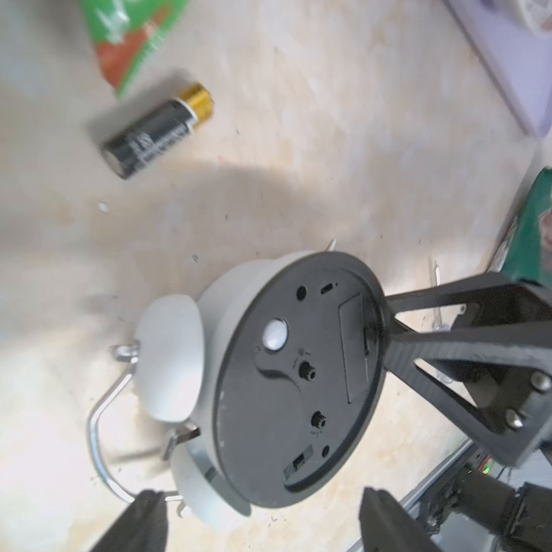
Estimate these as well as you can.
[request] How much distance separates the camera from the bells at pixel (170, 357)?
Options: 2.7 centimetres | 11.5 centimetres | 5.5 centimetres | 23.8 centimetres
[reply] 11.5 centimetres
[request] How far do I shift left or right to line up with the bells at pixel (170, 357)?
Options: left by 2.9 centimetres | right by 2.9 centimetres
[reply] left by 2.9 centimetres
[request] In the wrist camera's image, what's the vertical gap between the bells at pixel (170, 357) and the gripper's pointing direction?
Options: down by 2.3 centimetres | up by 2.3 centimetres
[reply] up by 2.3 centimetres
